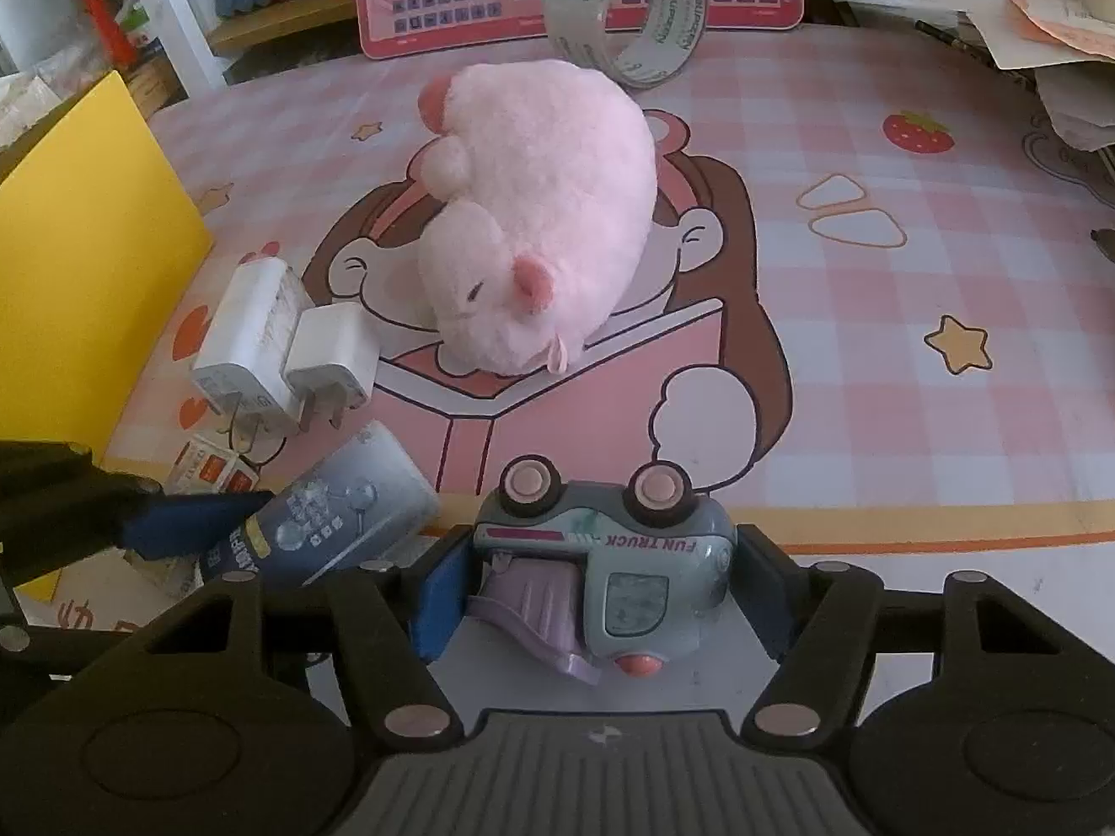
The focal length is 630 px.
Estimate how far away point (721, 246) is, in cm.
23.5
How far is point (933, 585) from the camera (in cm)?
14.9
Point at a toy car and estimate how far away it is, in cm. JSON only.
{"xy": [596, 574], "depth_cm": 11.7}
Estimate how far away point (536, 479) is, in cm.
12.7
